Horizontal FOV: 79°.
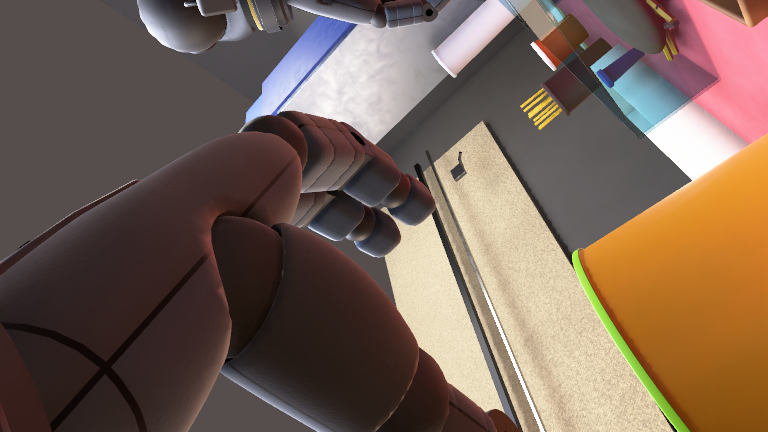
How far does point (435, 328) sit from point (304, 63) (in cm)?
135.3

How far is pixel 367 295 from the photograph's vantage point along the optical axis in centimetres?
8.0

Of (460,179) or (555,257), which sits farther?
(460,179)

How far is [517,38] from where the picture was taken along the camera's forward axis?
285.5 centimetres

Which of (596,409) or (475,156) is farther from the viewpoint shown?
(475,156)

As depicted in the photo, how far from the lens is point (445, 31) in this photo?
1.54 m

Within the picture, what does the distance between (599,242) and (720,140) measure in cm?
39.4

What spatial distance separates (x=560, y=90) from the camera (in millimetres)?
1153

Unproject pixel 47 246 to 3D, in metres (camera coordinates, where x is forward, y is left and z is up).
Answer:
(0.061, 0.043, -0.004)

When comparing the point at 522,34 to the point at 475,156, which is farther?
the point at 522,34

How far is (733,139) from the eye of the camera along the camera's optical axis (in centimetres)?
75.4

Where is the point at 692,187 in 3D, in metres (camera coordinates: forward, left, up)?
(0.501, -0.329, 0.030)

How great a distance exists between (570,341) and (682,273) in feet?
4.81

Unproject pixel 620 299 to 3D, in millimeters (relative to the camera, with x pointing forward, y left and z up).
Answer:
(463, -233, -82)

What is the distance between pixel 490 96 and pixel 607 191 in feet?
3.50

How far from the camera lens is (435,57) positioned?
150.0cm

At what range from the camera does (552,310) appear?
1.88 metres

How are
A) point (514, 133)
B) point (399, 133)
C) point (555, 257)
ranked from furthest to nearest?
point (399, 133), point (514, 133), point (555, 257)

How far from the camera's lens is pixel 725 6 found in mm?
249

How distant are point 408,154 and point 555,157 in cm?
111.7

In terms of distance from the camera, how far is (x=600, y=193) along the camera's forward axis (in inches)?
78.39

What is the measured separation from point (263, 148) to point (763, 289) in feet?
1.49

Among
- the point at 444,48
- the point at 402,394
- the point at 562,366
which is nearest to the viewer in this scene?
the point at 402,394
